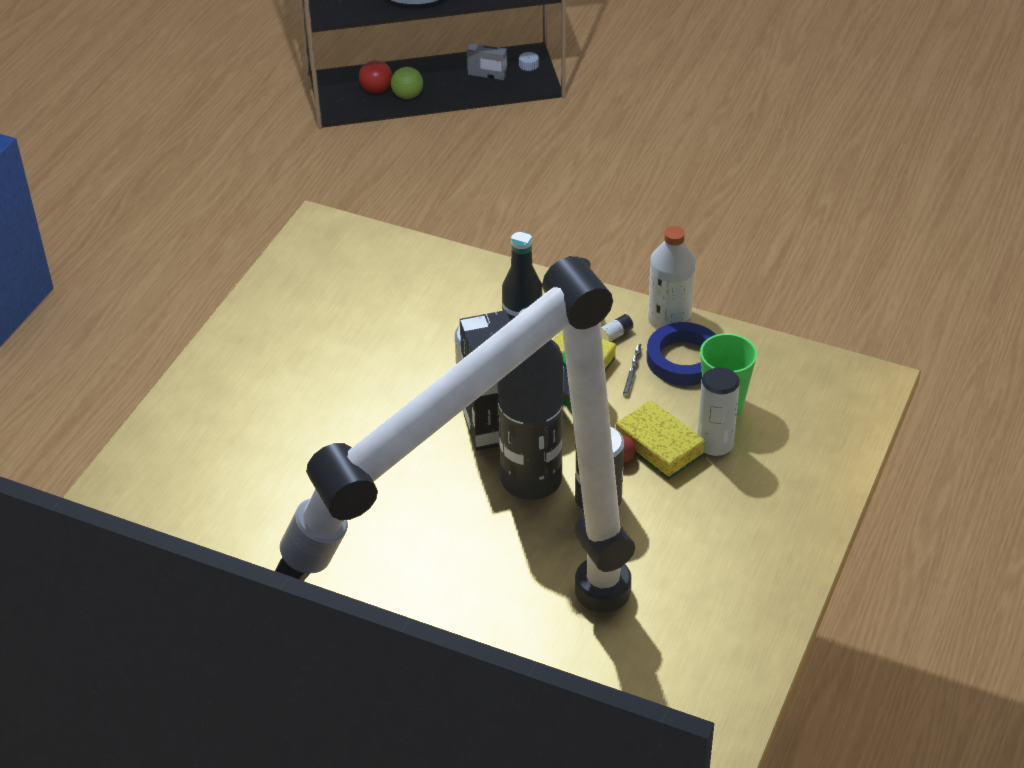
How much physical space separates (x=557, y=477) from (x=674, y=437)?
0.594ft

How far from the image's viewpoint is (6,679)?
233.2cm

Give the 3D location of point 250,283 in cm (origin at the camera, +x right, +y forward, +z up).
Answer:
(-41.5, 297.3, 16.0)

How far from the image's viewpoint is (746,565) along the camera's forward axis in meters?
2.545

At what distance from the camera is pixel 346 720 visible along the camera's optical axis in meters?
2.054

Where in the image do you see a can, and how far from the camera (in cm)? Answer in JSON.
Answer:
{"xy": [718, 410], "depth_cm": 262.0}

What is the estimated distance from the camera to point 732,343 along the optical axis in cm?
272.1

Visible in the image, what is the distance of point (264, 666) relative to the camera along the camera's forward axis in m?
2.050

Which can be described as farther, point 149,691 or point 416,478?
point 416,478

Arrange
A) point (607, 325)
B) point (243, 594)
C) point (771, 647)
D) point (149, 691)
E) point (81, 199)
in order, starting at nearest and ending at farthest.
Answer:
point (243, 594)
point (149, 691)
point (771, 647)
point (607, 325)
point (81, 199)

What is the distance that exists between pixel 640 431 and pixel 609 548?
31.9 centimetres

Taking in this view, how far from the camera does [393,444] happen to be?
6.615 feet

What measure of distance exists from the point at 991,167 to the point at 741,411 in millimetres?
1647

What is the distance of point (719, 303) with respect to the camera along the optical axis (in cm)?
383.2

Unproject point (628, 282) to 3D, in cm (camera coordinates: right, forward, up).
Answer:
(24.1, 388.2, 21.0)

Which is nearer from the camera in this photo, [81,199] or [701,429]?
[701,429]

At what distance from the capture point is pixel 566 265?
2101 millimetres

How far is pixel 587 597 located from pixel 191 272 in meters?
1.722
